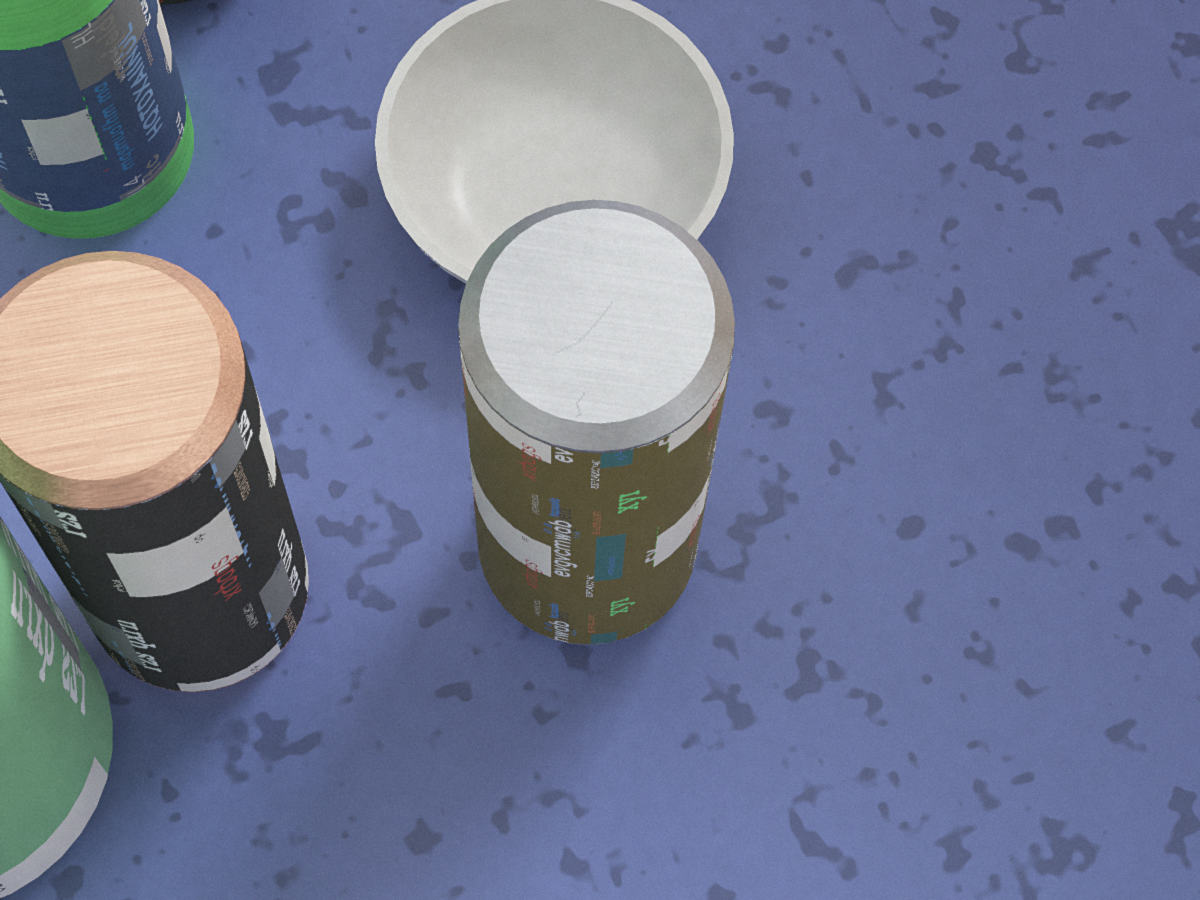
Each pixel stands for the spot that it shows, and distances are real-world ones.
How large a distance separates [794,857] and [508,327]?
0.545 ft

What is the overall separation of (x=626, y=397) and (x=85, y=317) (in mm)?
104

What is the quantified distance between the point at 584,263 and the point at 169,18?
0.220 metres

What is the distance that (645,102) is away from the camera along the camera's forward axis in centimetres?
60.5

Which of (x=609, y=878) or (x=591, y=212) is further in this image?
(x=609, y=878)

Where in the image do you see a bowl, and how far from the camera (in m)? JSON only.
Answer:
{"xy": [548, 122], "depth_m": 0.608}

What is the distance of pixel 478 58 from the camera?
60.3cm

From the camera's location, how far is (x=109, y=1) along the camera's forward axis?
517 millimetres

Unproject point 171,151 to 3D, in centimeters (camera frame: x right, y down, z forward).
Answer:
(-10.8, -7.5, 58.8)

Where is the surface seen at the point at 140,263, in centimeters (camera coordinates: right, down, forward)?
(-8.8, -3.6, 44.8)

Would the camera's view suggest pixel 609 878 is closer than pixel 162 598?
No

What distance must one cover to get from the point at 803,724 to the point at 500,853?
7.8 centimetres

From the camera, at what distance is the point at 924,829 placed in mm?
546

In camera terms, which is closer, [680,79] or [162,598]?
[162,598]

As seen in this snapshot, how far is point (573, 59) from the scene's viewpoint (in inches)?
23.94

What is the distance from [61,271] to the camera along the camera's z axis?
44.6 centimetres

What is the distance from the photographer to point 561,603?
529mm

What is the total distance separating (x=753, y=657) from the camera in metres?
0.560
